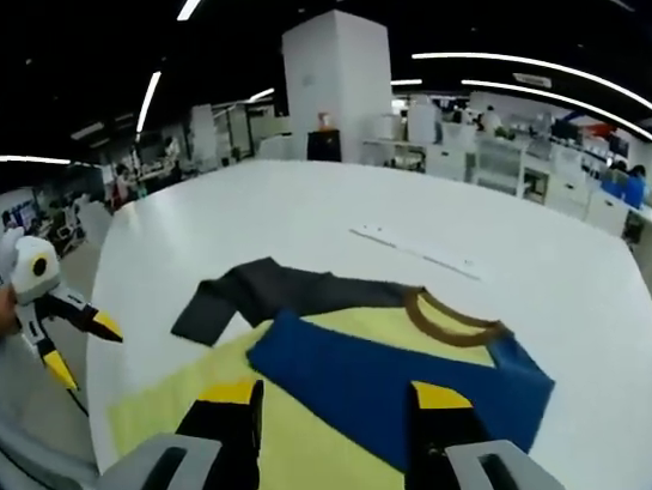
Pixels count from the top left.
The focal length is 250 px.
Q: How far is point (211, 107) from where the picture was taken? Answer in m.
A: 4.91 meters.
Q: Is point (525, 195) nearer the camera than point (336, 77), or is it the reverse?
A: Point (525, 195).
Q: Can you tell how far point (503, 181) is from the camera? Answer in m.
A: 1.70 meters.
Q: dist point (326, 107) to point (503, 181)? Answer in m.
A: 2.27 meters.
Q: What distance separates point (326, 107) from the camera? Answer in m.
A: 2.93 meters.
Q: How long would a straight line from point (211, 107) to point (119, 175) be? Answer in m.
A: 2.61 meters.
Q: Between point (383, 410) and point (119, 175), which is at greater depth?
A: Point (119, 175).
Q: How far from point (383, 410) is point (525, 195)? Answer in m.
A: 2.23 meters.
